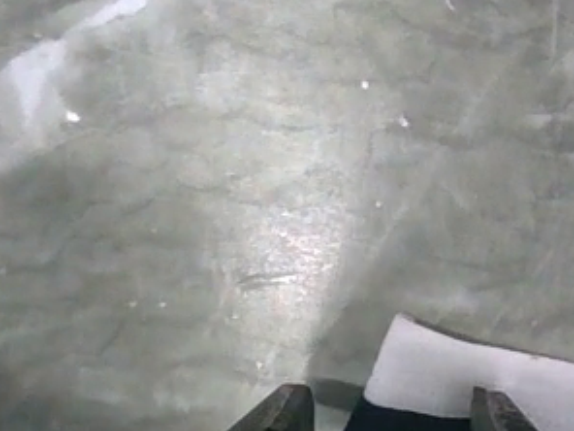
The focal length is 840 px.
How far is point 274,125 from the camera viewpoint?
0.141m

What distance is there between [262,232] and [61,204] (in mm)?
37

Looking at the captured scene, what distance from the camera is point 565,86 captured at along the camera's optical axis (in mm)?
126

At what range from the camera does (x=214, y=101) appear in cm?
14.3

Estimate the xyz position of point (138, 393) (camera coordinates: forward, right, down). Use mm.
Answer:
(166, -28, 34)

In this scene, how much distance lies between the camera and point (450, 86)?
0.131 meters

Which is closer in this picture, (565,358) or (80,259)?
(565,358)

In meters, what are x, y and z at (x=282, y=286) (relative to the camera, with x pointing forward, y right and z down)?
(0.150, 0.000, 0.013)

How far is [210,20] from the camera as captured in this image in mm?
139

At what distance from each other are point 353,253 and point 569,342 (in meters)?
0.040

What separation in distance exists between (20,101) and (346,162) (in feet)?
0.185

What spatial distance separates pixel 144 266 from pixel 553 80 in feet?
0.257

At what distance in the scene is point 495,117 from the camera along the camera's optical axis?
13.0cm

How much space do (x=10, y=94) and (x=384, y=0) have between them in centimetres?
6.6

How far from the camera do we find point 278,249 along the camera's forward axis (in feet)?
0.486

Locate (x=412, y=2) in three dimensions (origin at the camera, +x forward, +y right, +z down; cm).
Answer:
(12.9, 1.9, -3.2)

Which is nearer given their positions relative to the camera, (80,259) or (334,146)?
(334,146)

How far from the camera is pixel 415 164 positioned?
0.136 meters

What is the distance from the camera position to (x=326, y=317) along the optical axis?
0.492 feet
